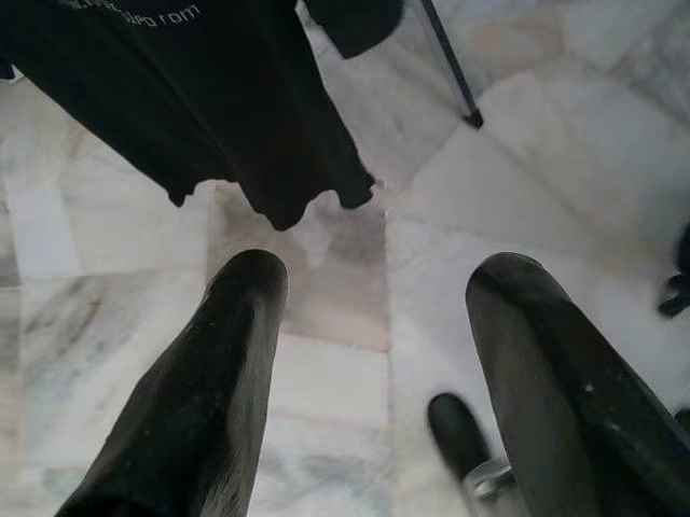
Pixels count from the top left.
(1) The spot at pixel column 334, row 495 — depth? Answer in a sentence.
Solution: The spot at pixel column 334, row 495 appears at a camera distance of 24.1 inches.
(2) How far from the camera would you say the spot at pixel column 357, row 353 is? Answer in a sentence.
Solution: In camera coordinates, the spot at pixel column 357, row 353 has a depth of 26.0 inches.
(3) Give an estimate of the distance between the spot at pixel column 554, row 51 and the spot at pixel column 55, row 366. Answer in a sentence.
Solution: The spot at pixel column 554, row 51 and the spot at pixel column 55, row 366 sit about 41.9 inches from each other.
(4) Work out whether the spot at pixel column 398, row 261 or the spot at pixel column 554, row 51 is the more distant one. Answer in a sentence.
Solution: In terms of distance to the camera, between the spot at pixel column 398, row 261 and the spot at pixel column 554, row 51 the larger belongs to the spot at pixel column 554, row 51.
